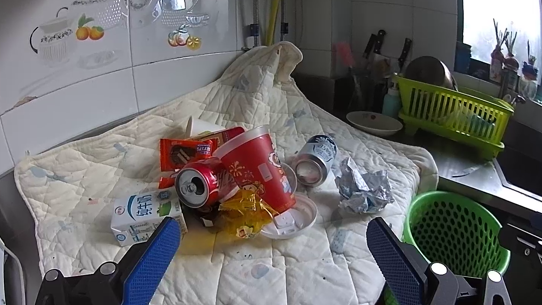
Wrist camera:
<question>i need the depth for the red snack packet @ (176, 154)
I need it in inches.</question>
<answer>The range from the camera to the red snack packet @ (176, 154) is 15.9in.</answer>
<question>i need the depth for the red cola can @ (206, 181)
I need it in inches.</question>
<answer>The range from the camera to the red cola can @ (206, 181) is 11.2in.</answer>
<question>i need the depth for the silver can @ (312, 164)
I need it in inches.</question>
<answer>The range from the camera to the silver can @ (312, 164) is 15.0in.</answer>
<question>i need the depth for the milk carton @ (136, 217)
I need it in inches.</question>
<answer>The range from the camera to the milk carton @ (136, 217) is 10.4in.</answer>
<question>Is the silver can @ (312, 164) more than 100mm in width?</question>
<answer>No.</answer>
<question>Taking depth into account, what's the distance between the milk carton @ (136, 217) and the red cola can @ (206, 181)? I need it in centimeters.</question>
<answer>The segment joining the milk carton @ (136, 217) and the red cola can @ (206, 181) has a length of 11.1cm.</answer>
